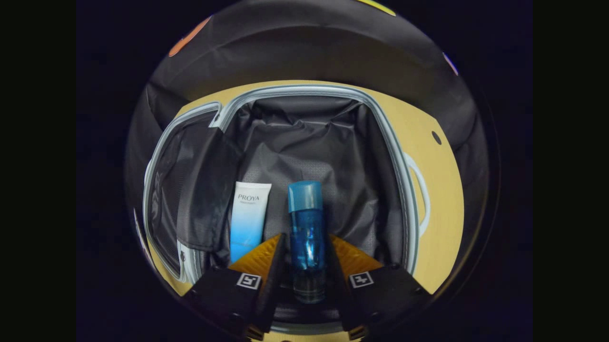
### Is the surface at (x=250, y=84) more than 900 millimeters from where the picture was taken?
no

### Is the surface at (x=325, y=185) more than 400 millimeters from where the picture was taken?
no

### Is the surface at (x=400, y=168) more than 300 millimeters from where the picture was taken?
no

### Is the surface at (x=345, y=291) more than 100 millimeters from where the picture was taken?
no

